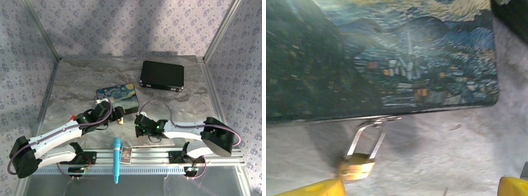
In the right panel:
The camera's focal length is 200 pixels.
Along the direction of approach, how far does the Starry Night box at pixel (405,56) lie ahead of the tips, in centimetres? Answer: Around 7.2cm
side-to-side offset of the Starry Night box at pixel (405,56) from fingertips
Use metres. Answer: Left by 0.010m
